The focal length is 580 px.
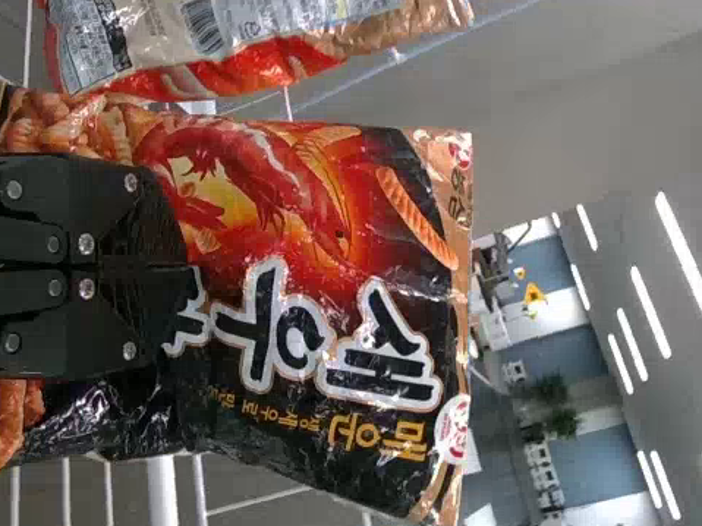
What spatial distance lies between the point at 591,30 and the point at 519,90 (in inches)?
8.76

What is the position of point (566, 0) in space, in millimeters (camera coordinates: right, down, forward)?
(534, -653, 1400)

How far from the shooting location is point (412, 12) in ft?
0.914

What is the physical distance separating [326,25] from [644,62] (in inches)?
51.41

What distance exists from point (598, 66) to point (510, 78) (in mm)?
203

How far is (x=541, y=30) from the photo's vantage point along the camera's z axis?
1.401m

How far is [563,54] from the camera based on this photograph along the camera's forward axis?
136.1cm

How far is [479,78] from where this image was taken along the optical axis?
142.5 centimetres

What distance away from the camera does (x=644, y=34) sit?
1307 mm

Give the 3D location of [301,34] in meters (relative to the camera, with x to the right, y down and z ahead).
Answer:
(-0.024, -0.111, 0.280)

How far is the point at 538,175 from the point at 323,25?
1516 mm

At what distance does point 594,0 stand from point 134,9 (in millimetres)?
1391

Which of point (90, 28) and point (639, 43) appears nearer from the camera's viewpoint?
point (90, 28)

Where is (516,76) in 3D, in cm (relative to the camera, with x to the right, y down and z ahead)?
(40.5, -45.6, 139.1)

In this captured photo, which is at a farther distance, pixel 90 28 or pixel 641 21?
pixel 641 21

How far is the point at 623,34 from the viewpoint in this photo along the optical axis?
4.344 ft

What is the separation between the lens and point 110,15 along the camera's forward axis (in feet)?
0.930

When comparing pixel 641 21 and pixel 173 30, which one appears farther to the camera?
pixel 641 21

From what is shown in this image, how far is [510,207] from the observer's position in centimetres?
182.5

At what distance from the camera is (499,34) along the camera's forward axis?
1441 millimetres

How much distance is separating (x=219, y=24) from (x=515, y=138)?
52.28 inches
